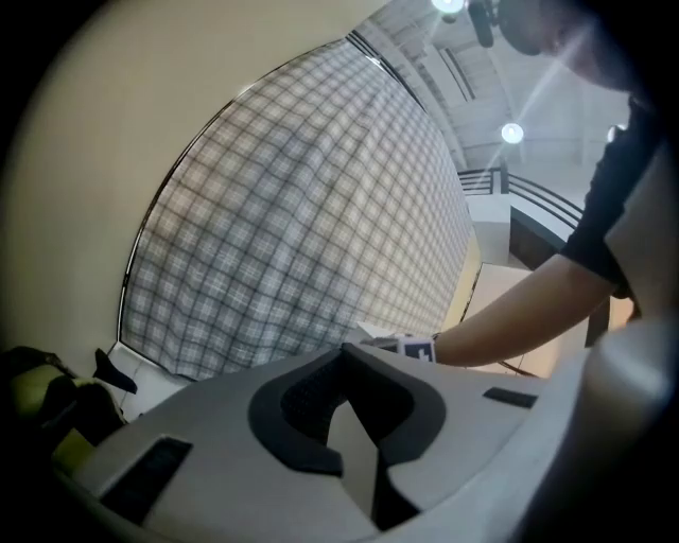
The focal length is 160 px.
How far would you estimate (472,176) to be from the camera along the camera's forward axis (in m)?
2.500

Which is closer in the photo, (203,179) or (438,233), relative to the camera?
(203,179)

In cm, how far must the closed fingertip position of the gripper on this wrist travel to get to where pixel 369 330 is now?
39.1

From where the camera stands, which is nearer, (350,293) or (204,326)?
(204,326)

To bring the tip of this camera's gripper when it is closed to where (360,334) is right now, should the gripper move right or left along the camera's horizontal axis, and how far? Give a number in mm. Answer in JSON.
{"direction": "right", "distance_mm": 48}

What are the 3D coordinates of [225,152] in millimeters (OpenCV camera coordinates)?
(-351, -359, 355)

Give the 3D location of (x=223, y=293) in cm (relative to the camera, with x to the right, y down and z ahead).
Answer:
(-34.7, 6.7, 40.7)

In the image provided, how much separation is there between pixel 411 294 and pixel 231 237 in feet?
2.862

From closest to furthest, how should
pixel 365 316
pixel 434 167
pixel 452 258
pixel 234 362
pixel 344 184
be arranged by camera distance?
pixel 234 362
pixel 344 184
pixel 365 316
pixel 434 167
pixel 452 258

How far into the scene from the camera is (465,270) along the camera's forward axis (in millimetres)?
1474

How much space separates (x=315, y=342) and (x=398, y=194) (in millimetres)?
722

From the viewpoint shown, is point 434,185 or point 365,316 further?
point 434,185

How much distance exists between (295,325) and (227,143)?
2.089 feet

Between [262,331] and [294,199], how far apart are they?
0.433 metres

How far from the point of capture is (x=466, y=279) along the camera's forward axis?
1561 millimetres

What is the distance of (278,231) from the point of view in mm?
463

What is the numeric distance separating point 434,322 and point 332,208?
123.6 centimetres

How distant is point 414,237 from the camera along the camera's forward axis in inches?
30.41

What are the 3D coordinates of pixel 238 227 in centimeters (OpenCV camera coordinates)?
(-30.0, -12.5, 41.1)

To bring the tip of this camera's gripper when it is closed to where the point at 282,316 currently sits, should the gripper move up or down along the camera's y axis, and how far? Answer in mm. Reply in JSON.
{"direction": "down", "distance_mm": 102}

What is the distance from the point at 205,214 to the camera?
365 mm

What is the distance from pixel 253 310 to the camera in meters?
0.442

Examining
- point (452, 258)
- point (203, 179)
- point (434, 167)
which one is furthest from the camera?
point (452, 258)

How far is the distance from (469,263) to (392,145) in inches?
63.20

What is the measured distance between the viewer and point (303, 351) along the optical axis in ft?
1.815

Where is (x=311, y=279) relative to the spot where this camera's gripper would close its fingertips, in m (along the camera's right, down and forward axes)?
(-0.110, -0.023, 0.425)

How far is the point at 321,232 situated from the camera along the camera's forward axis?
0.530m
